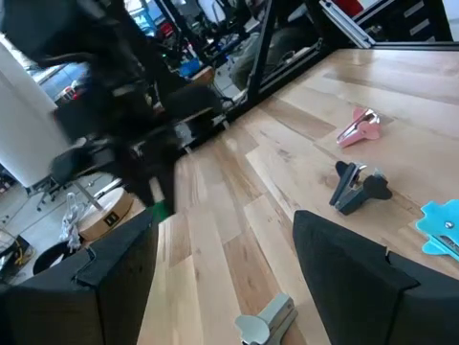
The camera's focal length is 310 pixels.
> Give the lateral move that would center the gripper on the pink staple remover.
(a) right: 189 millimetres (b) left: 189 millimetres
(a) right: 189 millimetres
